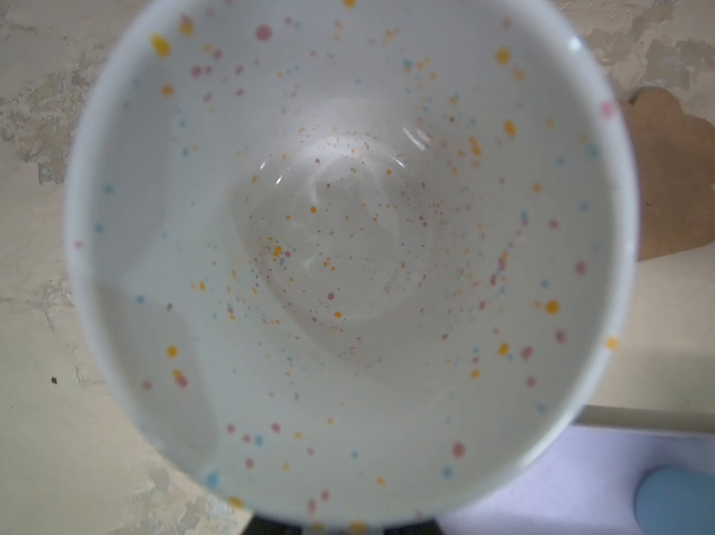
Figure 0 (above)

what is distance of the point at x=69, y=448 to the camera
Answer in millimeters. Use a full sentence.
The range from the camera to the point at x=69, y=448 is 232 mm.
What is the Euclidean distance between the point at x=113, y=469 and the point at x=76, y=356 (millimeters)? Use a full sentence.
In the real scene, the point at x=113, y=469 and the point at x=76, y=356 are separated by 89 mm, point to point.
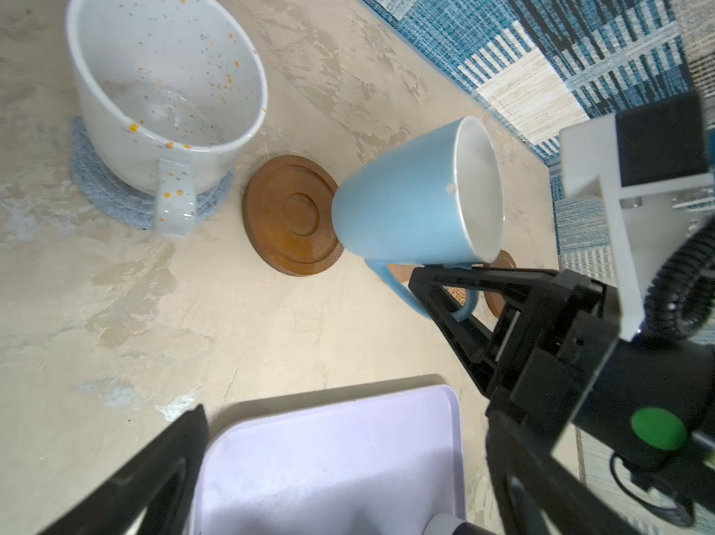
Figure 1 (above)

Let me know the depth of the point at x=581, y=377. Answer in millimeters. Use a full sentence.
The point at x=581, y=377 sits 117 mm from the camera.
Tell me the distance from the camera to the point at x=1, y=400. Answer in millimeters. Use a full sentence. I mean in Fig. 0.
The distance from the camera to the point at x=1, y=400 is 232 mm.
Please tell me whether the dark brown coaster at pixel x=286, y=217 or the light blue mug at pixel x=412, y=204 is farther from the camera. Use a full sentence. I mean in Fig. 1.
Between the dark brown coaster at pixel x=286, y=217 and the light blue mug at pixel x=412, y=204, the object deeper in the scene is the dark brown coaster.
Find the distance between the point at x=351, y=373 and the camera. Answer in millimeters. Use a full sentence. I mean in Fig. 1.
The range from the camera to the point at x=351, y=373 is 308 mm.
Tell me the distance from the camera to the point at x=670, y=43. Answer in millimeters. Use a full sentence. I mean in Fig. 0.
Looking through the camera, the point at x=670, y=43 is about 248 mm away.
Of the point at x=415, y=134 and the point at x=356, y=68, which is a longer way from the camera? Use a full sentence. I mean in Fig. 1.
Of the point at x=415, y=134 and the point at x=356, y=68, the more remote from the camera is the point at x=415, y=134.
